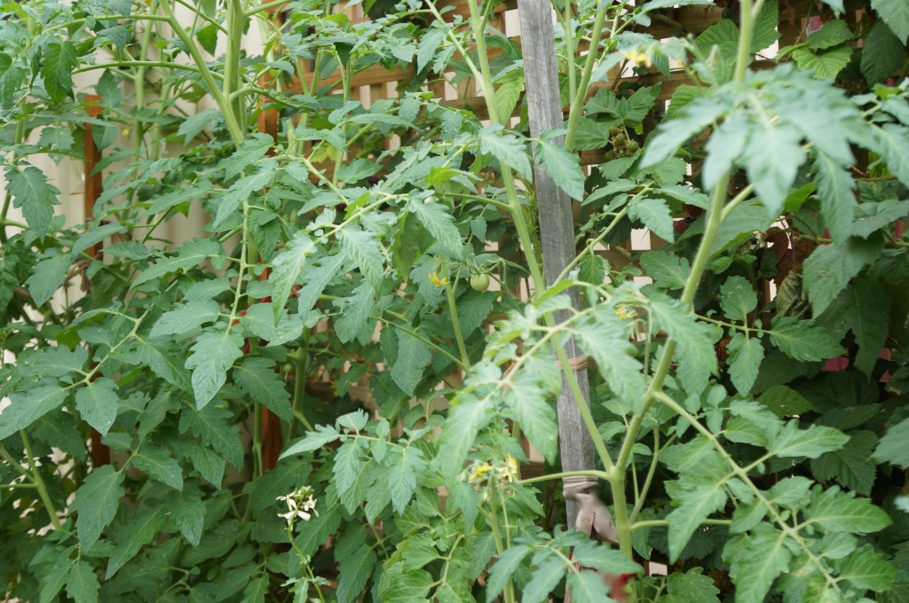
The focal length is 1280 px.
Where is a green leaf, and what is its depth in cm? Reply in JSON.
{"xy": [686, 342], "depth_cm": 105.4}
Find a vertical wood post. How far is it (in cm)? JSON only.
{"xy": [88, 209], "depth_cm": 218.9}
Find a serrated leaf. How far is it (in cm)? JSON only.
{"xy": [612, 353], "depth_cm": 103.2}
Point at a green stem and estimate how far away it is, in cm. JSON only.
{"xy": [40, 482], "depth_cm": 177.2}
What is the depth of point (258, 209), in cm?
156.3
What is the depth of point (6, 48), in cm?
147.4
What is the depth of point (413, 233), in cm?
124.3
